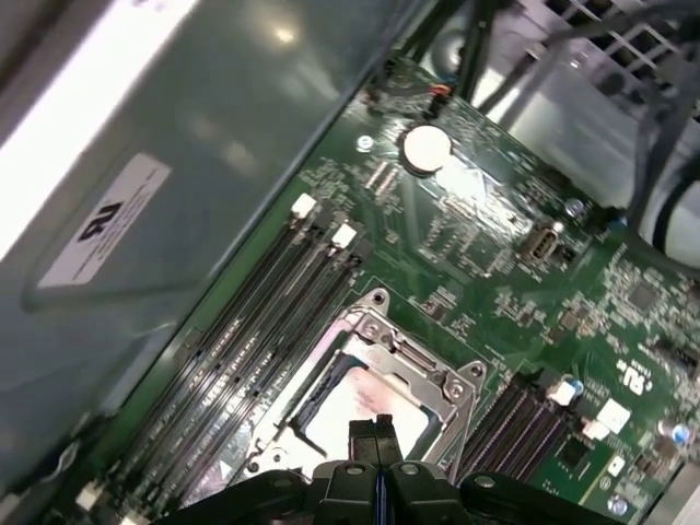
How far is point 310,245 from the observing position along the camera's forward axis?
7.46 inches

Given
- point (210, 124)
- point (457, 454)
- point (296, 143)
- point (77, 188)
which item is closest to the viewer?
point (77, 188)

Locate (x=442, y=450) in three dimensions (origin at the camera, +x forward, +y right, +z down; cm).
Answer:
(19.4, 4.2, 8.2)

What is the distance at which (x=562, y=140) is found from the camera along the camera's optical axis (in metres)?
0.213

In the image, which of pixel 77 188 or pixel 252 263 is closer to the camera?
pixel 77 188

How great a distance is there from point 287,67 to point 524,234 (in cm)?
13.5

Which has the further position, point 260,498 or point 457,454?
point 457,454

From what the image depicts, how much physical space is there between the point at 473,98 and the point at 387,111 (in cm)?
4.7

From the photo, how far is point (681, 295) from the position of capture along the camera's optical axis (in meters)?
0.202

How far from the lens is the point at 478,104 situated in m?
0.212

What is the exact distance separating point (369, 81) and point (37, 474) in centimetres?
20.6

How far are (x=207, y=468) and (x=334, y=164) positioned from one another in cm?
14.7

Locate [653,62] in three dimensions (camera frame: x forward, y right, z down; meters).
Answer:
(0.194, 0.138, -0.092)

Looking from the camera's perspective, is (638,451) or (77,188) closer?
(77,188)

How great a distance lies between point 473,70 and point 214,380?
0.186 m

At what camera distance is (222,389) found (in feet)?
0.627

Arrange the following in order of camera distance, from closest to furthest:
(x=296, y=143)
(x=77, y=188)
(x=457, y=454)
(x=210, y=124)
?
1. (x=77, y=188)
2. (x=210, y=124)
3. (x=296, y=143)
4. (x=457, y=454)

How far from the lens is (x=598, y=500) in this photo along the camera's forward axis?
0.660 feet

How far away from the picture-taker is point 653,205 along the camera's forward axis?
214mm

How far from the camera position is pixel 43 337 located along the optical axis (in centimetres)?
9.0

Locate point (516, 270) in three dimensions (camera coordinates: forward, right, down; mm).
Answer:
(199, 77, 2)

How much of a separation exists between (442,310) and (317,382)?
65 millimetres

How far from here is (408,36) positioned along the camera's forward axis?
0.210 m
